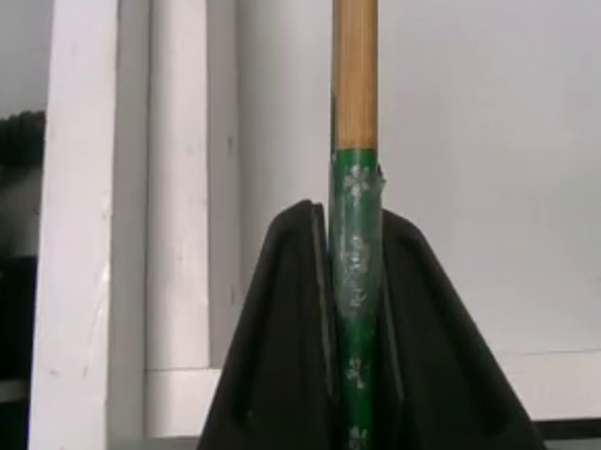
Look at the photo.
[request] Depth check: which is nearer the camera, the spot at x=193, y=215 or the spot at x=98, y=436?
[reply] the spot at x=98, y=436
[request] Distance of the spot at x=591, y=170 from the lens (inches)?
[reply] ~13.9 inches
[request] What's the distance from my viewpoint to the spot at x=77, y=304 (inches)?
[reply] ~6.5 inches
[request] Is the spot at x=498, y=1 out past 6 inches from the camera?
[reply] yes
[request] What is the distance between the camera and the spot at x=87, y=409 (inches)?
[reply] ~6.2 inches
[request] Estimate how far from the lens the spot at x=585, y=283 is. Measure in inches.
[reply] ~13.1 inches
